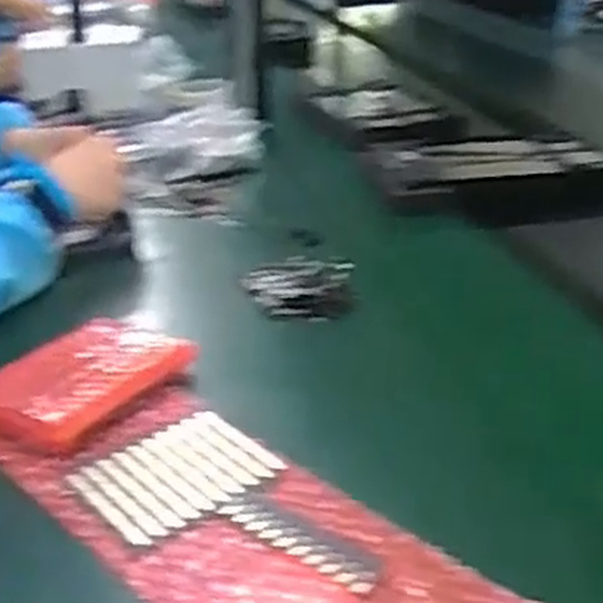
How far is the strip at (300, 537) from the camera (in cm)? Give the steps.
Edge pixels: (232, 500), (379, 583)
Physical size ≈ 8.6 cm
Apparent size = √((379 − 232)² + (583 − 500)²) = 169 px
Focal length ≈ 930 px
Distance = focal length × physical size ÷ apparent size = 930 × 8.6 ÷ 169 = 47.3 cm
